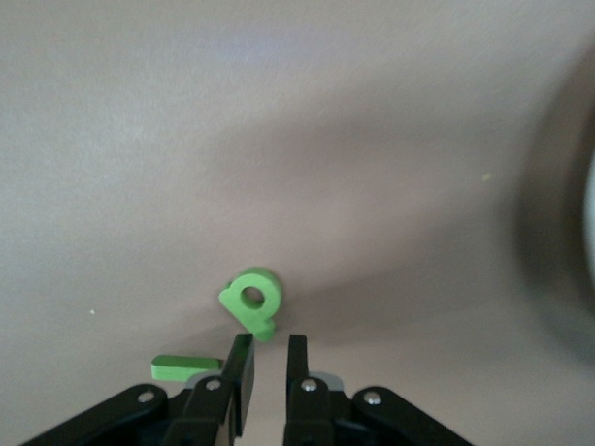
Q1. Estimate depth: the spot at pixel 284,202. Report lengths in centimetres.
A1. It's 16.5 centimetres away.

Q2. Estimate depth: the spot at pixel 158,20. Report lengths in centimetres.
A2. It's 14.8 centimetres away.

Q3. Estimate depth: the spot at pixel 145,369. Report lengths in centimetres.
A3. It's 18.7 centimetres away.

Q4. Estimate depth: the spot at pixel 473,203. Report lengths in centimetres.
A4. It's 16.4 centimetres away.

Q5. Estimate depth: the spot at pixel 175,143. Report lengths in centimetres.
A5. It's 16.0 centimetres away.

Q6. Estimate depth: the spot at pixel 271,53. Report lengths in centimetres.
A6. It's 15.0 centimetres away.

